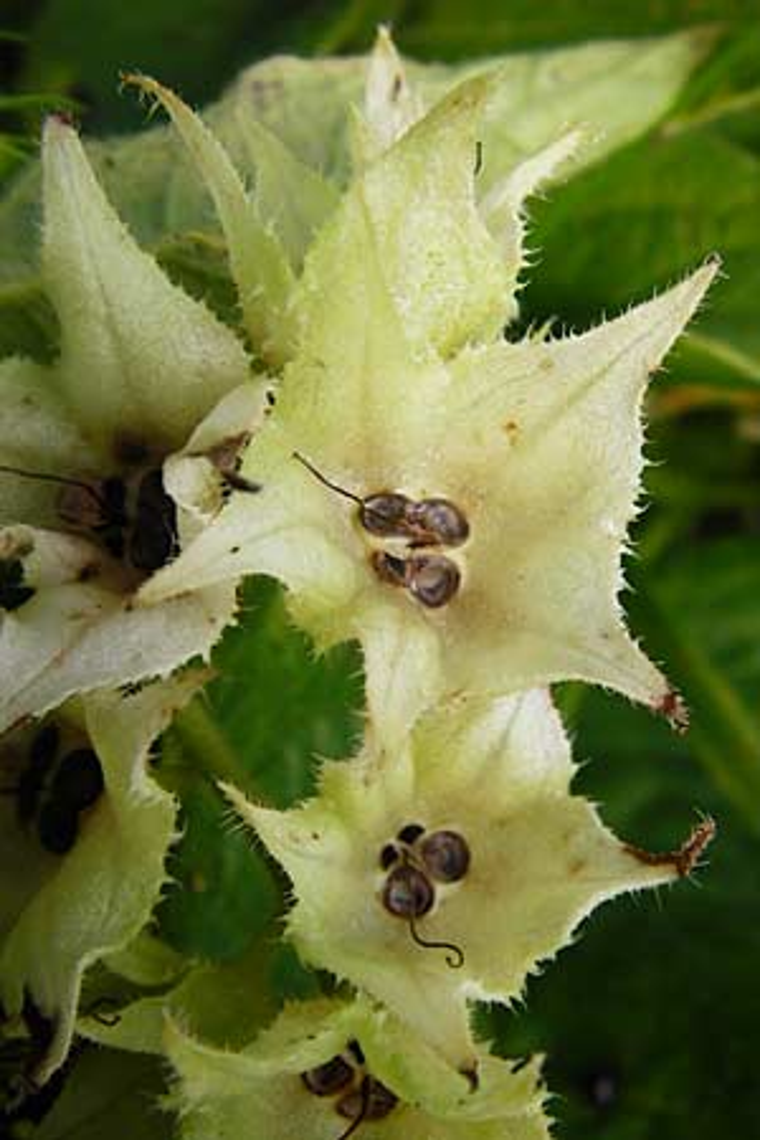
Input: Determine the physical width of the dried flower remnant @ (444, 449). In m, please.
Output: About 0.024 m
Input: The cluster of seeds @ (414, 535) — how wide is it in reality? In m, please.
Output: About 0.005 m
Input: How far does the camera sit from the dried flower remnant @ (444, 449)? In m, please.
Output: About 0.170 m
